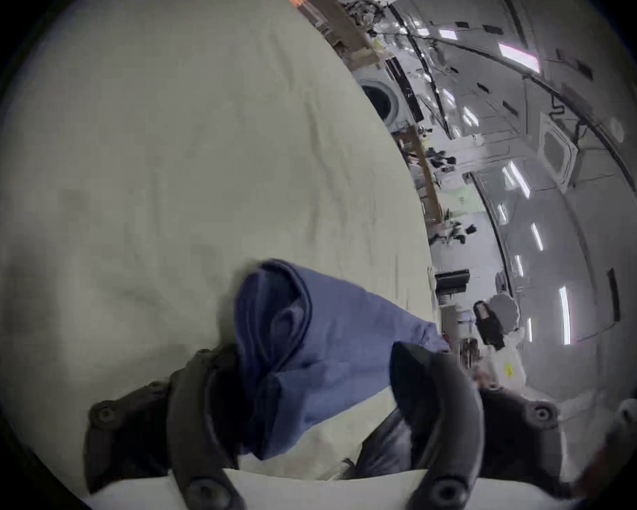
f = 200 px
how far away is point (239, 249) from the camera in this shot
In cm, please. Reply in plain English.
The estimated depth of point (239, 249) from the camera is 11.0cm.

how far away is point (273, 246) from the camera in this shot
In cm, please. Reply in plain English.
The estimated depth of point (273, 246) from the camera is 13.2cm.

how far away is point (188, 233) from the camera in this shot
In cm, please. Reply in plain English.
The estimated depth of point (188, 233) from the camera is 8.5cm.

how far away is point (167, 155) from the camera in this shot
In cm, please. Reply in plain English.
The estimated depth of point (167, 155) from the camera is 7.4cm.

how far away is point (186, 218) from the camera in this shot
In cm, please. Reply in plain English.
The estimated depth of point (186, 218) from the camera is 8.4cm.

how far away is point (173, 352) from the camera in this shot
In cm, please. Reply in plain English.
The estimated depth of point (173, 352) from the camera is 6.9cm.

Camera-to-point (307, 92) range, in cm? Reply in plain English.
Looking through the camera, point (307, 92) is about 20.6cm away.

